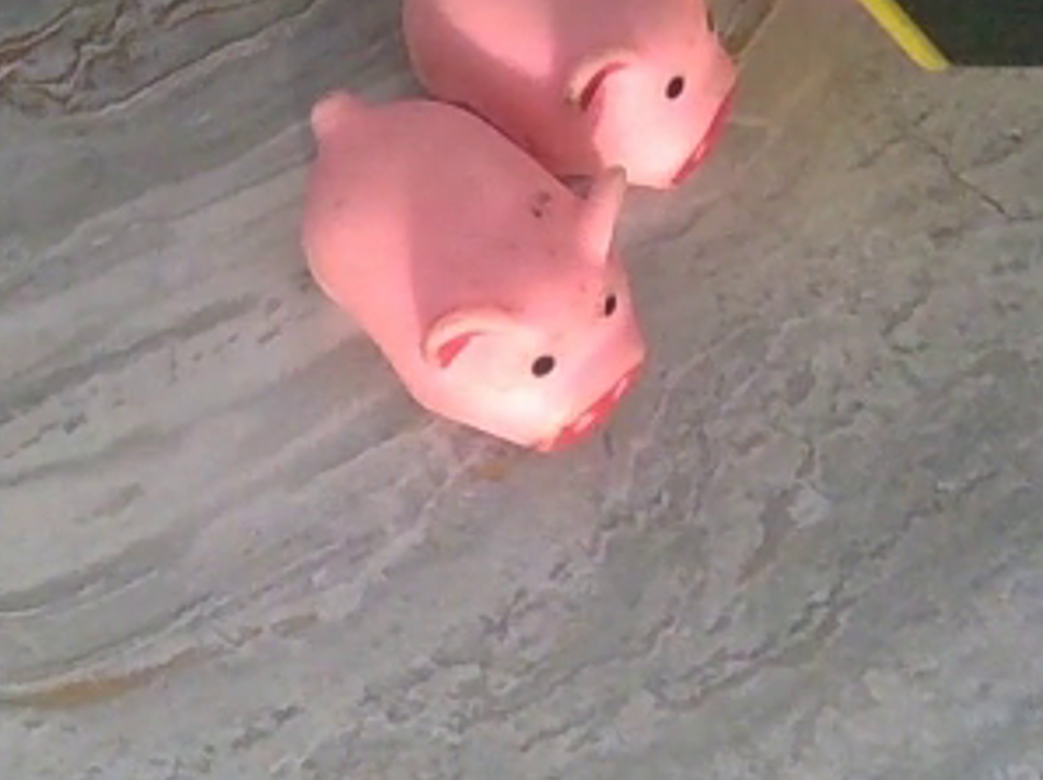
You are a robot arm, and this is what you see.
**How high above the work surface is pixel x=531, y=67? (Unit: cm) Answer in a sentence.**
Its height is 2.2 centimeters.

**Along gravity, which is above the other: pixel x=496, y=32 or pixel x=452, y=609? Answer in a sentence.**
It's pixel x=496, y=32.

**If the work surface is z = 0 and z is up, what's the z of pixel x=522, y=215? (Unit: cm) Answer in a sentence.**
It's 2.5 centimeters up.

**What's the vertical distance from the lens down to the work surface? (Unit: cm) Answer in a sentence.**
It's 17.1 centimeters up.

